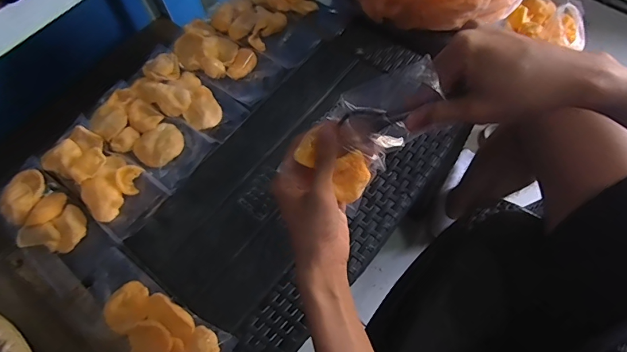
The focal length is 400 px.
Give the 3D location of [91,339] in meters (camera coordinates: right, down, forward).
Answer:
(-0.257, 0.189, 0.465)

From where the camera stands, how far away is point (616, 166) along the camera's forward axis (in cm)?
46.0

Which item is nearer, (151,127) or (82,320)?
(82,320)

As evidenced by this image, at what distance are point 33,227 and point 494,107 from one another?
1.808 ft

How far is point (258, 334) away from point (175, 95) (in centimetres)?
34.4

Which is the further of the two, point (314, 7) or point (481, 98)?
point (314, 7)

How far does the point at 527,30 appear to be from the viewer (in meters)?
0.859

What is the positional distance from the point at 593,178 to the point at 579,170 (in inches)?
0.74

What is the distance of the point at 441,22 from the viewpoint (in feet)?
1.892

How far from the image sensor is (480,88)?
315mm

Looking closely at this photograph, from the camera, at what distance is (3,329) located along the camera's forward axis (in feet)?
1.189

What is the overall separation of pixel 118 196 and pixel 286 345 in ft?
0.944

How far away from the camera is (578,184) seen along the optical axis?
0.493 m

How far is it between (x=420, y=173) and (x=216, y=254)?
0.926 ft

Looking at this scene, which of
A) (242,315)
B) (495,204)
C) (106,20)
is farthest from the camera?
(106,20)

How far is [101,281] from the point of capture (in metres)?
0.482

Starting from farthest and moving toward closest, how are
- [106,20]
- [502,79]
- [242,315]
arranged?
1. [106,20]
2. [242,315]
3. [502,79]

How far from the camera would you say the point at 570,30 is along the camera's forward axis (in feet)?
2.845

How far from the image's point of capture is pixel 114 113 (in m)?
0.581

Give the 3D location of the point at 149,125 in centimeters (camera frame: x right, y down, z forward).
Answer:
(-23.1, -7.1, 56.7)

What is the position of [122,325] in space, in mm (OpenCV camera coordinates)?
(-216, 169, 455)

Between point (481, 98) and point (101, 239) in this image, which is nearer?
point (481, 98)

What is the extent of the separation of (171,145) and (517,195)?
57.1 centimetres
